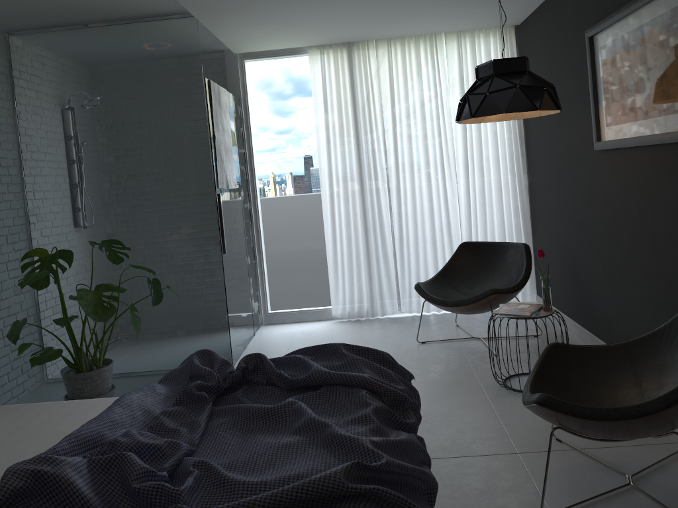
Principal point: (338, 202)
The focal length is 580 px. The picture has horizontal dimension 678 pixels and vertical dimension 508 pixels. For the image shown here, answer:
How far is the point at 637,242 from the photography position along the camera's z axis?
317cm

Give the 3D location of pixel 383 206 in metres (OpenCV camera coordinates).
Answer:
(0.40, 0.04, 5.28)

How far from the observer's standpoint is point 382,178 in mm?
5239

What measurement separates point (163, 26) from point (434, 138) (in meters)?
2.43

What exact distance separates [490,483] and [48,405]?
1912mm

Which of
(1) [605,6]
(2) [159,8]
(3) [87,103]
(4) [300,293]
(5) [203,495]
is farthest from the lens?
(4) [300,293]

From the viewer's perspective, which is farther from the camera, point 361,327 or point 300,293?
point 300,293

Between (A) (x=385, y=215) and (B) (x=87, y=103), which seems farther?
(A) (x=385, y=215)

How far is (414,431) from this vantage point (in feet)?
6.35

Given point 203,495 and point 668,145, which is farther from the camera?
point 668,145

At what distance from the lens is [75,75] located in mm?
4187

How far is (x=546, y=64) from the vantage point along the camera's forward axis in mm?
4421

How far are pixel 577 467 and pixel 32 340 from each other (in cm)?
364

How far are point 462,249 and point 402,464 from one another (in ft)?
10.8

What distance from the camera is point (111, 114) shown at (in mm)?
4190

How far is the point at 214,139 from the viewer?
14.0 ft

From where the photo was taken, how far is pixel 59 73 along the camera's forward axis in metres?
4.19

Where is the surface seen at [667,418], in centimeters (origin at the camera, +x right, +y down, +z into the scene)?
(109, 72, 194)

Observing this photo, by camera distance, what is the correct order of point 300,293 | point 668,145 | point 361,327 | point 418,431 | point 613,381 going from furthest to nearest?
point 300,293 → point 361,327 → point 418,431 → point 668,145 → point 613,381

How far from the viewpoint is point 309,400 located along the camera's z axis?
2006mm

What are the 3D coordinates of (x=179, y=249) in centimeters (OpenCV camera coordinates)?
(-115, 34, 422)

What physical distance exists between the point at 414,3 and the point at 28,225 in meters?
3.20

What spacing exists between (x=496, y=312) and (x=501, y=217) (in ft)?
6.37
